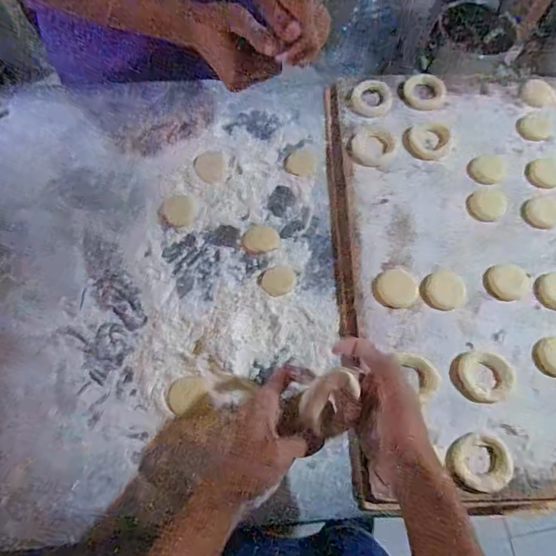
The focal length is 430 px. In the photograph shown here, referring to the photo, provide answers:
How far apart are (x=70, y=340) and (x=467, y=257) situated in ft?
1.71

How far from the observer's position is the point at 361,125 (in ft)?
2.13

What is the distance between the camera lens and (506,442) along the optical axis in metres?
0.48

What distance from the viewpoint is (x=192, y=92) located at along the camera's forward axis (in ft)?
2.25

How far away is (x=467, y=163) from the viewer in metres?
0.63

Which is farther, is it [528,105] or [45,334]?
[528,105]

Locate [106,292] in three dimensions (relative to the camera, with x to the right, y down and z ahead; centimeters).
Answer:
(-22.3, 1.9, 56.0)

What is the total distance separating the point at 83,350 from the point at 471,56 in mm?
1865

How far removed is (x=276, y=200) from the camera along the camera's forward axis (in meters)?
0.63

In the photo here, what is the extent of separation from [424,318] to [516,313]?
118 millimetres

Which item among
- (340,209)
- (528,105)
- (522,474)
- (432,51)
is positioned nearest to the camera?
(522,474)

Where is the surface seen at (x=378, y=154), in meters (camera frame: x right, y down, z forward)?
(0.147, -0.181, 0.632)

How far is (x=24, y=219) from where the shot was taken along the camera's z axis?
60.4 centimetres

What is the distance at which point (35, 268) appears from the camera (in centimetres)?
57.8

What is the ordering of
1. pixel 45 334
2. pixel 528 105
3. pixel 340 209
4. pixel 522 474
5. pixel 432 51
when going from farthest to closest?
pixel 432 51 → pixel 528 105 → pixel 340 209 → pixel 45 334 → pixel 522 474

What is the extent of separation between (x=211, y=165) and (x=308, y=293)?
242 millimetres

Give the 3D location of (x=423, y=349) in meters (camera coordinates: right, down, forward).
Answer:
(0.177, 0.087, 0.521)

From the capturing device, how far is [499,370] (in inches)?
20.12

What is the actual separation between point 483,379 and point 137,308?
1.420ft

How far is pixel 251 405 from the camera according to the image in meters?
0.51

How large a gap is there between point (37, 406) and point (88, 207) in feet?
0.89

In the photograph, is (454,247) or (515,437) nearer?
(515,437)

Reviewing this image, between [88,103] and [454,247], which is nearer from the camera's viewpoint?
[454,247]
